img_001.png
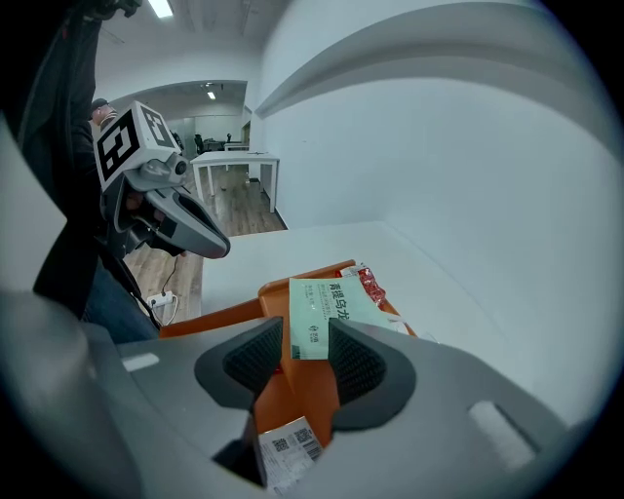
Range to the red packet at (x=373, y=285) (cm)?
about 16.9 centimeters
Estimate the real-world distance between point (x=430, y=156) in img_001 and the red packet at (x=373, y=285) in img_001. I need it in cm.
about 49.1 centimeters
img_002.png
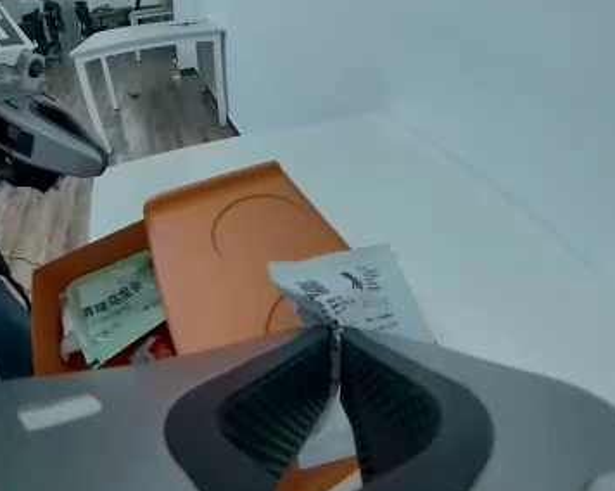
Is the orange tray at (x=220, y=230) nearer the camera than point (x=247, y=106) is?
yes
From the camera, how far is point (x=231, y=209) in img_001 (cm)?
about 209.1 centimeters
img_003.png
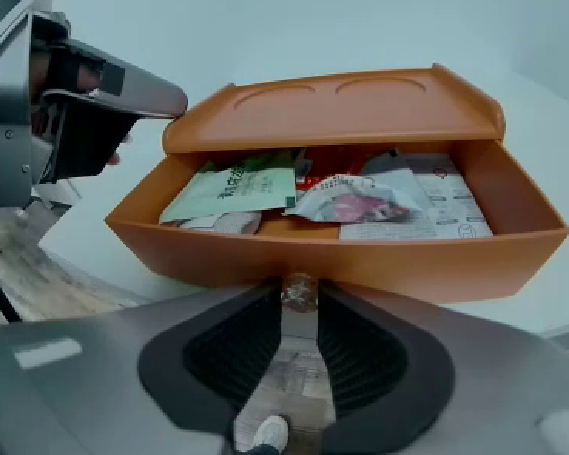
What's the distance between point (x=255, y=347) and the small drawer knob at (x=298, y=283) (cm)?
about 3.5 centimeters
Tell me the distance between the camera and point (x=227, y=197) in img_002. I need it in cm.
about 23.6 centimeters
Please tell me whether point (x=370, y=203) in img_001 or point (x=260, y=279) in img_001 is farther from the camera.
point (x=370, y=203) in img_001
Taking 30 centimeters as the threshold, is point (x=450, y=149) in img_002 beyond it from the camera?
yes
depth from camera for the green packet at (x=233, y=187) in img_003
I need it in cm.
about 15.9 centimeters
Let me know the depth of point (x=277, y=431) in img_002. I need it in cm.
about 8.8 centimeters
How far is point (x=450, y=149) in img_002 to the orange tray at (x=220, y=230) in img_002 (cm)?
about 47.5 centimeters
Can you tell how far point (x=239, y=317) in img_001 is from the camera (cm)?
about 15.6 centimeters
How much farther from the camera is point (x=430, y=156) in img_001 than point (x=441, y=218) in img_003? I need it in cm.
21.2 centimeters
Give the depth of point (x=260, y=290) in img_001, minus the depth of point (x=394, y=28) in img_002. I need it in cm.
-28.1 centimeters
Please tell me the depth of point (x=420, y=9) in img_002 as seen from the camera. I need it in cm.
about 36.2 centimeters
